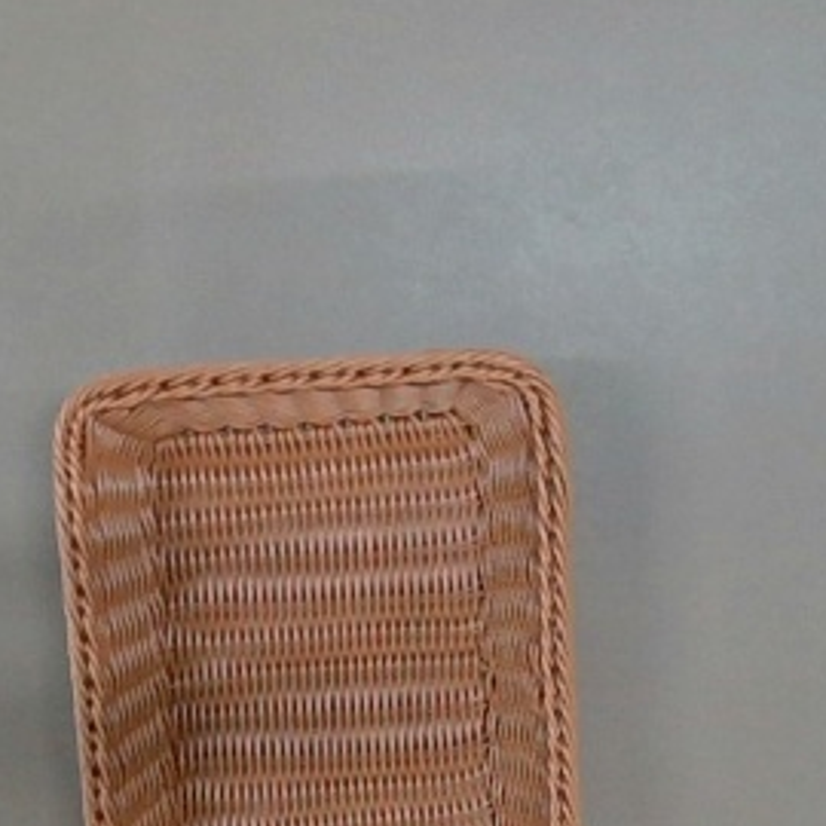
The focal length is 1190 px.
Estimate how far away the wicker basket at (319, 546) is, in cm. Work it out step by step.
Physical size ≈ 23.9 cm
Opposite edges: (84, 713), (569, 681)
Size in the image = √((569 - 84)² + (713 - 681)²) = 486 px
Depth = focal length × physical size / size in the image = 1190 × 23.9 / 486 = 58.5 cm
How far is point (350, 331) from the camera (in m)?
0.62
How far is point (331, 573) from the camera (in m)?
0.63
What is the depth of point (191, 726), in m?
0.64
